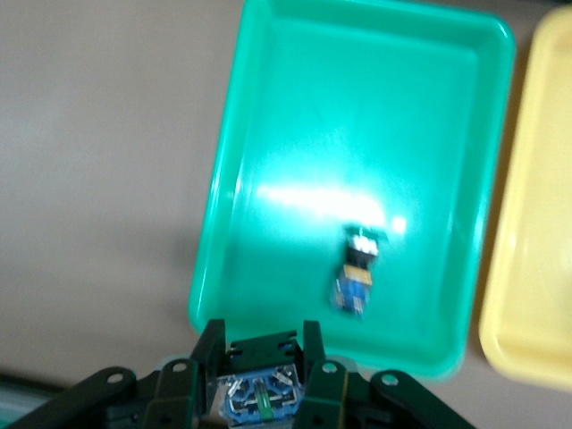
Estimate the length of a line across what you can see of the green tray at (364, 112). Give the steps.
True size ≈ 24.7 cm
Opposite edges: (217, 153), (489, 201)
Size in pixels = sqrt((489 - 217)^2 + (201 - 153)^2) = 276 px
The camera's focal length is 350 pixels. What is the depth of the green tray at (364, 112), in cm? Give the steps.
Distance from the camera = focal length * true size / size in pixels = 350 * 24.7 / 276 = 31.3 cm
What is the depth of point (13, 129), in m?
0.342
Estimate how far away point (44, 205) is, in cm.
34.0
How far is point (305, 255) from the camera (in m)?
0.334
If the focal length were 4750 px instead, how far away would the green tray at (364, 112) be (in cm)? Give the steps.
Distance from the camera = focal length * true size / size in pixels = 4750 * 24.7 / 276 = 425.1 cm
